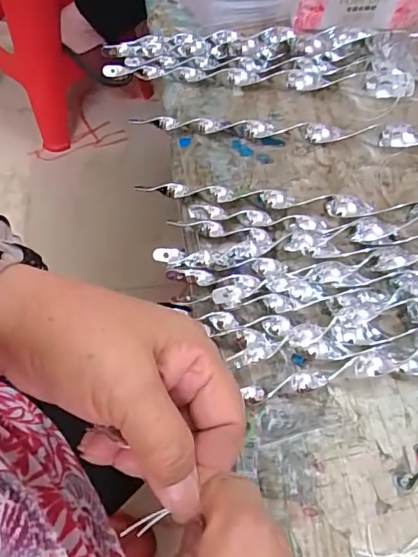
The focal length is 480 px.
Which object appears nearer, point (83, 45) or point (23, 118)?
point (83, 45)

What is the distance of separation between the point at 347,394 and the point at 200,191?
0.182 meters

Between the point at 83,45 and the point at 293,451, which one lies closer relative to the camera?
the point at 293,451

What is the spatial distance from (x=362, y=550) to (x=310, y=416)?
0.072 m

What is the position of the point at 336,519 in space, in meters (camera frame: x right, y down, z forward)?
(0.070, 0.132, 0.278)

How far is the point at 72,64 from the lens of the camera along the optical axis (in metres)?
1.264

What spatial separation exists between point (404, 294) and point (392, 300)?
11mm

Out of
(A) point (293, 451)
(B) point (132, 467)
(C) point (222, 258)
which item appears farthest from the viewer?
(C) point (222, 258)

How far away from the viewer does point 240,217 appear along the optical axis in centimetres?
36.4

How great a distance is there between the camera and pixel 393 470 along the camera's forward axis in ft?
0.965

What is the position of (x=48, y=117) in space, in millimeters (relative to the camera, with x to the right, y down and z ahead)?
(-516, -517, 1476)

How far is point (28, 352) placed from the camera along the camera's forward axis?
18.1 centimetres

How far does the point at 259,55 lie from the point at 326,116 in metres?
0.092

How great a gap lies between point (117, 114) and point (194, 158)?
1113 millimetres

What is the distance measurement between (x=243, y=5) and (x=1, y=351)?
0.516m

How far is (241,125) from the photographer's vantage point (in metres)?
0.414

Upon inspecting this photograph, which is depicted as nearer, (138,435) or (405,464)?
(138,435)

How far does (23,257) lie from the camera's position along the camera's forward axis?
0.207 meters

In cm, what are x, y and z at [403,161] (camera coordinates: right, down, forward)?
(17.4, -10.6, 43.2)

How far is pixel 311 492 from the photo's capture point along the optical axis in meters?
0.283

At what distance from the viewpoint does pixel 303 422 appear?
30.3 cm

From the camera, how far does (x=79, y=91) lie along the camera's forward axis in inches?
54.57

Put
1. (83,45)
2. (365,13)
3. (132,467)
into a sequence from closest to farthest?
(132,467) → (365,13) → (83,45)
